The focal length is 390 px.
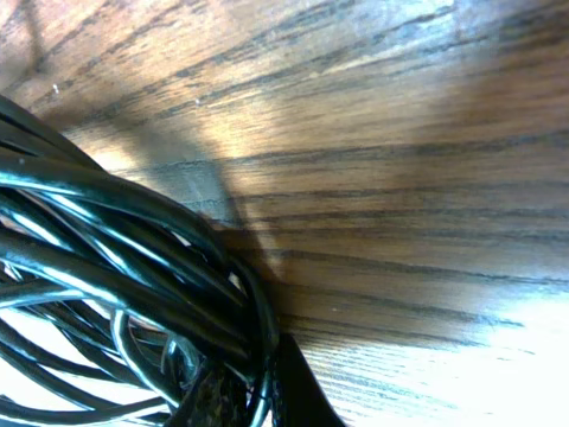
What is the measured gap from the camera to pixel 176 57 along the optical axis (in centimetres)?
6.2

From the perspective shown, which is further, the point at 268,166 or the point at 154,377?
the point at 154,377

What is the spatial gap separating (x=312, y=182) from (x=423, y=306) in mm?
31

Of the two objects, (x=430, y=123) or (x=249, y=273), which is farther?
(x=249, y=273)

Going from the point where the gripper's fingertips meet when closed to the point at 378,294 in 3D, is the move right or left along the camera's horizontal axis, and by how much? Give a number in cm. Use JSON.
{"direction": "right", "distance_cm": 2.2}

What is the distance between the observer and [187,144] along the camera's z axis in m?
0.073

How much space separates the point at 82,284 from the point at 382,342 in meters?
0.060

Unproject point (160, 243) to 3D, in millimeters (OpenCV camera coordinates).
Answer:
(-24, 6, 72)

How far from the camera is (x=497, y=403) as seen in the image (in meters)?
0.077

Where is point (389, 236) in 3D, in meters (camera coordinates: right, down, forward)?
(0.017, 0.004, 0.065)

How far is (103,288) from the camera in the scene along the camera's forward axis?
6.5 cm

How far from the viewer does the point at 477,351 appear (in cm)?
7.1

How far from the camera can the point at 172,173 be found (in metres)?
0.080

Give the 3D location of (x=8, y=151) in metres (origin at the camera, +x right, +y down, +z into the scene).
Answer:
(-0.049, -0.011, 0.066)

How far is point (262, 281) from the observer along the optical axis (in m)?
0.088

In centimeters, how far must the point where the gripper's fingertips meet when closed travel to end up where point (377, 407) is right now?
3.2

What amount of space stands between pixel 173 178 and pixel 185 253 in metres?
0.016

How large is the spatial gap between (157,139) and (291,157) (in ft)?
0.097

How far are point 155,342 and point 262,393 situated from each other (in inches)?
1.49

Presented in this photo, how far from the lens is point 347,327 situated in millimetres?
84

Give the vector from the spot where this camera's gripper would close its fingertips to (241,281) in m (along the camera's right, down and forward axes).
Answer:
(-0.005, -0.019, -0.009)

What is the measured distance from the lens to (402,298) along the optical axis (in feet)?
0.235

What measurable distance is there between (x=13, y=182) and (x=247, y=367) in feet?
0.168

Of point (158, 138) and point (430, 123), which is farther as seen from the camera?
point (158, 138)
